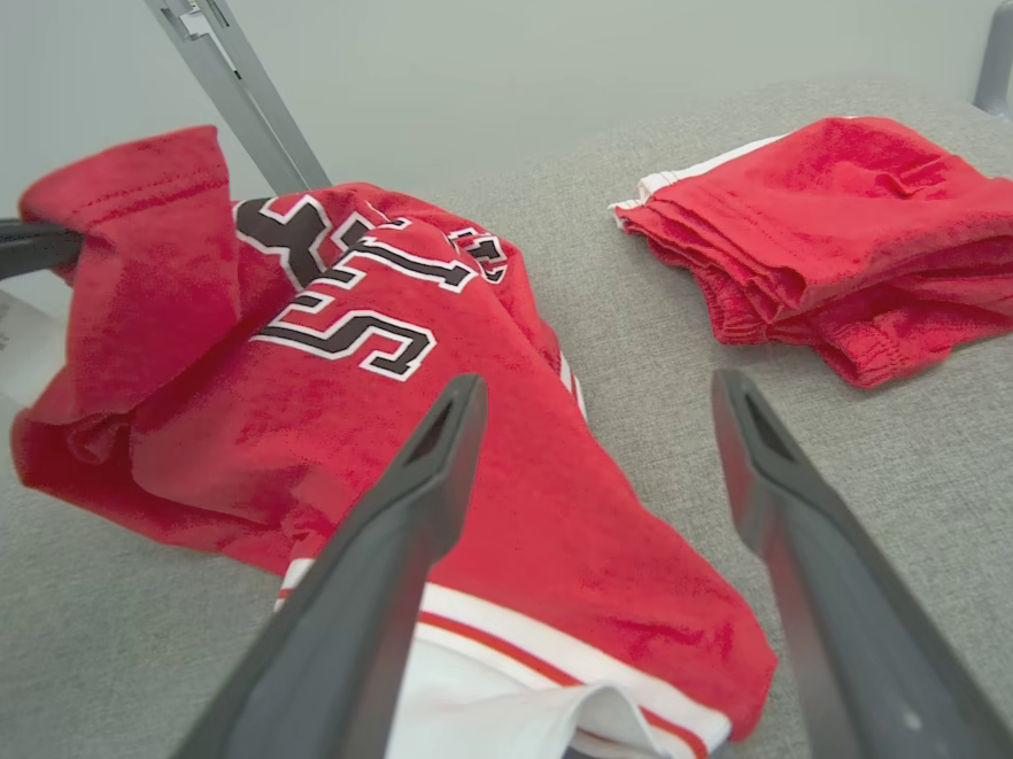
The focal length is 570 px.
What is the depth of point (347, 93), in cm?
68.8
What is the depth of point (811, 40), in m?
0.741
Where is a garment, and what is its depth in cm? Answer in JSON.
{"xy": [280, 320], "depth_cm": 20.5}
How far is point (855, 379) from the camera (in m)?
0.212
